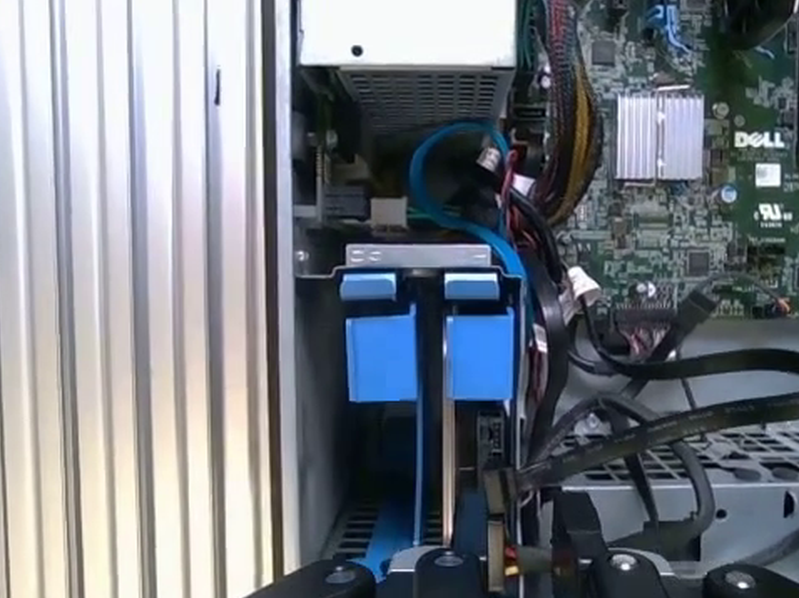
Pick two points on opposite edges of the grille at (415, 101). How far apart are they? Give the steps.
True size ≈ 4.9 cm
Endpoints: (358, 102), (505, 101)
Size in pixels = √((505 - 358)² + (102 - 101)²) = 147 px
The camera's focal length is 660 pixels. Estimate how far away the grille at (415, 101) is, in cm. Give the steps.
Depth = focal length · true size / size in pixels = 660 · 4.9 / 147 = 22.0 cm
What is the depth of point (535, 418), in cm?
25.5
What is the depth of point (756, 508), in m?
0.268
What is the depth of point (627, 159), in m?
0.329
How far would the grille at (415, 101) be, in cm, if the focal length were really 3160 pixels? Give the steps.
Depth = focal length · true size / size in pixels = 3160 · 4.9 / 147 = 105.3 cm
